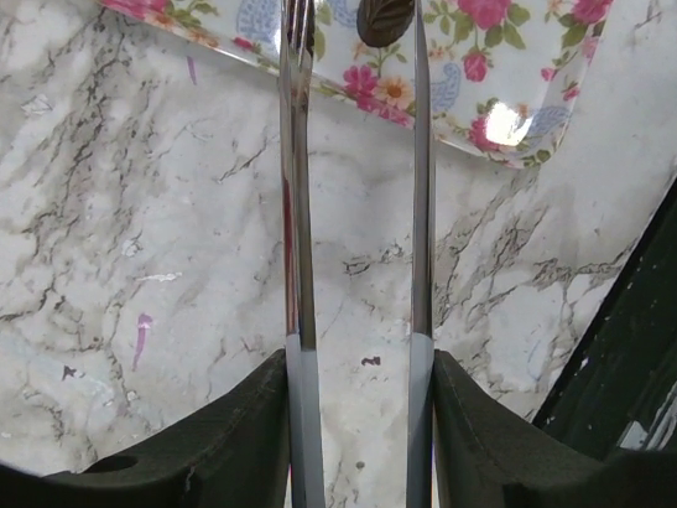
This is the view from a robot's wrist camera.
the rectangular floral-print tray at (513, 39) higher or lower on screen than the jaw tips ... higher
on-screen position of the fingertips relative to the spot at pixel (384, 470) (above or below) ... above
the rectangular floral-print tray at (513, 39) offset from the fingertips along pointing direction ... 17.6 centimetres
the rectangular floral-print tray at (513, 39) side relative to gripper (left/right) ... right
